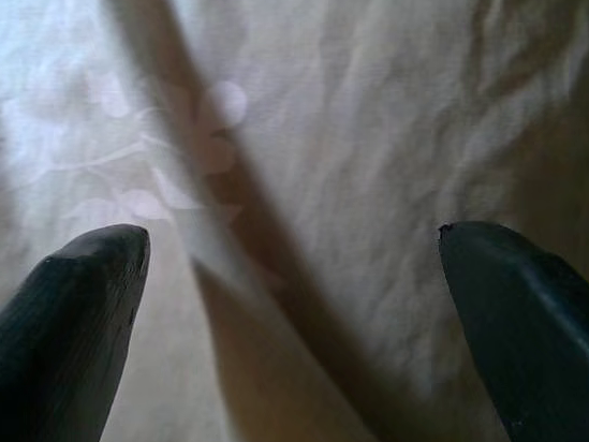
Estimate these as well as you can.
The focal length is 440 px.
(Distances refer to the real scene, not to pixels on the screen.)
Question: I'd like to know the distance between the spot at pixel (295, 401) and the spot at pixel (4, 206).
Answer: 12.8 cm

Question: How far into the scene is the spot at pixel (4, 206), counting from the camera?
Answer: 15.8 cm

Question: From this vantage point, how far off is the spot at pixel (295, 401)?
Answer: 10.9 cm

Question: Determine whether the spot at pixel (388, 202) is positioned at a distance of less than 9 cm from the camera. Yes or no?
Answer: no

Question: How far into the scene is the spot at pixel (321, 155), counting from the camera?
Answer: 12.2 cm

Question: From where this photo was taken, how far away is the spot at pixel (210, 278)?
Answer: 11.9 cm

